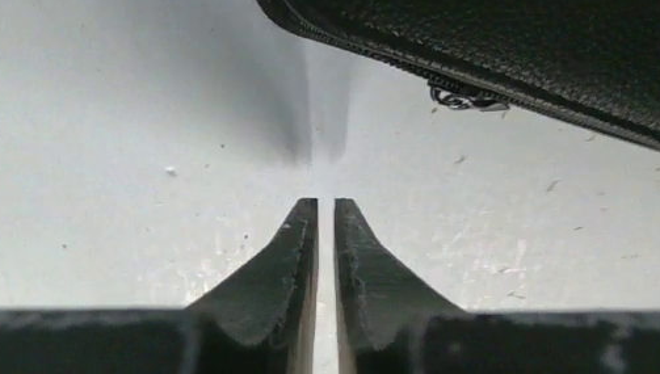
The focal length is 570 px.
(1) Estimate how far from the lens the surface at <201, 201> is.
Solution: 16 cm
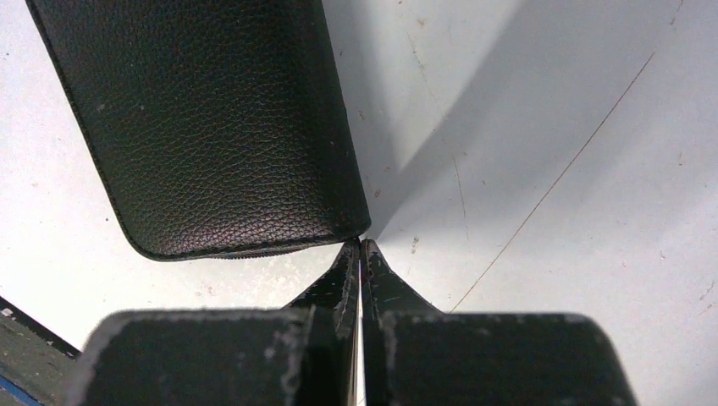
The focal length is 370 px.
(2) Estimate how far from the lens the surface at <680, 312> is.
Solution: 13 cm
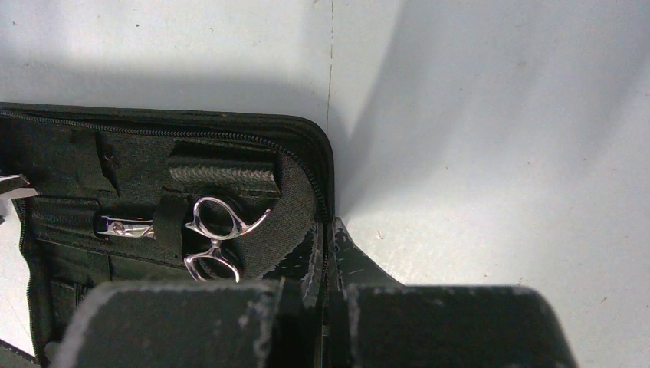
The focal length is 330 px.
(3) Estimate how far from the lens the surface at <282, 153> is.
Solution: 14 cm
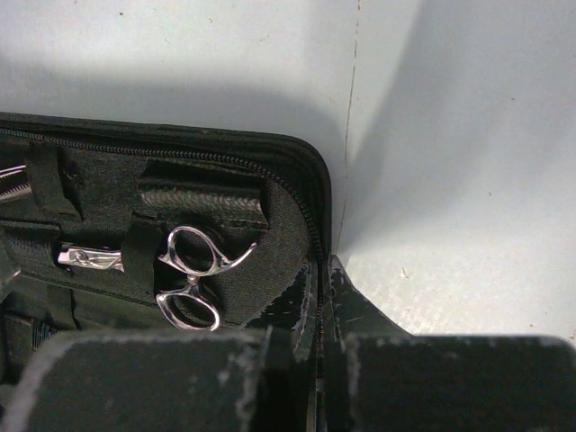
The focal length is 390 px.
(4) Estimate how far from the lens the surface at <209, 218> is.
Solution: 16 cm
